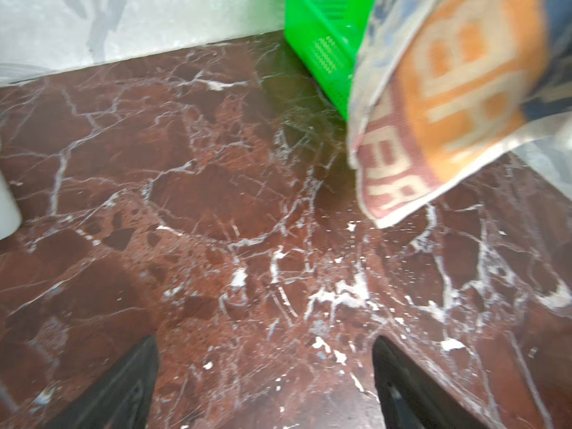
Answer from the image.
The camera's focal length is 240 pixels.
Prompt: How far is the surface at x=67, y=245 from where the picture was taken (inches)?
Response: 8.7 inches.

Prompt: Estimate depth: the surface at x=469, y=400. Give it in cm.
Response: Depth: 26.0 centimetres.

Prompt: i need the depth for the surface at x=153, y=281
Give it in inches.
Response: The depth is 9.0 inches.

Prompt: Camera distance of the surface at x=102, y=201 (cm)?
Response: About 25.0 centimetres.

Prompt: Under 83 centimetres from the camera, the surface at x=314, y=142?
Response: Yep.

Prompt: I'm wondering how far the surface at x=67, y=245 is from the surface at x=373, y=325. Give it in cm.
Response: 32.5 centimetres

